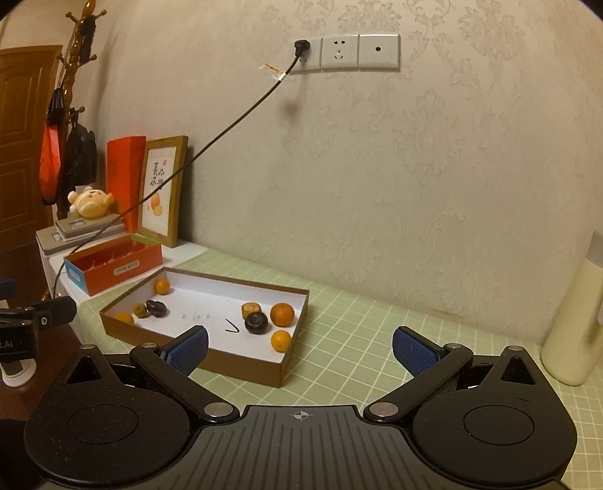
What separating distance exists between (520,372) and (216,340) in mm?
437

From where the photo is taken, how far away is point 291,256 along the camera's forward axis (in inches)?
28.03

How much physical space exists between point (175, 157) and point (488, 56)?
85.8cm

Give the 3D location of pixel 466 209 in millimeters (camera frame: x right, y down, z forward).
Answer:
(317, -98, 472)

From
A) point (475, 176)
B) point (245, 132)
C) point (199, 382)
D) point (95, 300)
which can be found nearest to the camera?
point (199, 382)

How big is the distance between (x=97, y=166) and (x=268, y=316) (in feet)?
4.331

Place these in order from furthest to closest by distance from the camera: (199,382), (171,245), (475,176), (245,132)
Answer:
(171,245) → (245,132) → (475,176) → (199,382)

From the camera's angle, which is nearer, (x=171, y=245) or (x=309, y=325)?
(x=309, y=325)

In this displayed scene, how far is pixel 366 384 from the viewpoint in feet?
1.209

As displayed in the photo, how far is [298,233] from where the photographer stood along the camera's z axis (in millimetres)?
683

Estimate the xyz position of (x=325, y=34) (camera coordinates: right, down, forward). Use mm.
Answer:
(54, -515, 487)

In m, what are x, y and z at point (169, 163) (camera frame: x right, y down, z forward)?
(-0.416, -0.308, 0.785)

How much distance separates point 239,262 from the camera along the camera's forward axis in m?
0.730

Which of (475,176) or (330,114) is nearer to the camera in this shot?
(475,176)

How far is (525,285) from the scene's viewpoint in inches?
17.19

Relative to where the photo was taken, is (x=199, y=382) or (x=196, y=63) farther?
(x=196, y=63)

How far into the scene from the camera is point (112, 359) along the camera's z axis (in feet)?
0.250

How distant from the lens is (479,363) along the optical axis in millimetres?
78

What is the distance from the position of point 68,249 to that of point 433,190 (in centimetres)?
109.8

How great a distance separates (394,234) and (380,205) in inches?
2.66

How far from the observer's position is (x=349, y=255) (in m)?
0.631

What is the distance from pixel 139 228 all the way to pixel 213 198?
371 mm

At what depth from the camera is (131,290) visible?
47.7 centimetres
